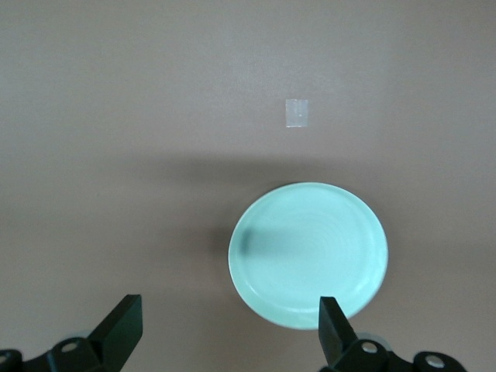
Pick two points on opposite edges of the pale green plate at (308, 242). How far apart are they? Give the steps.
Physical size ~ 18.8 cm
Edge pixels: (232, 279), (383, 229)
Apparent size = sqrt((383 - 232)**2 + (279 - 229)**2) = 159 px
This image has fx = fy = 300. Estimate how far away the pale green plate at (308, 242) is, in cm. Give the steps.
Distance from the camera = focal length * physical size / apparent size = 300 * 18.8 / 159 = 35.5 cm
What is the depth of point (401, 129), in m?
0.333
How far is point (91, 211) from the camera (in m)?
0.362
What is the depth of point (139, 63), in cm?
32.4
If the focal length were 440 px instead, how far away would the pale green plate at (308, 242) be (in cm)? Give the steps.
Distance from the camera = focal length * physical size / apparent size = 440 * 18.8 / 159 = 52.0 cm
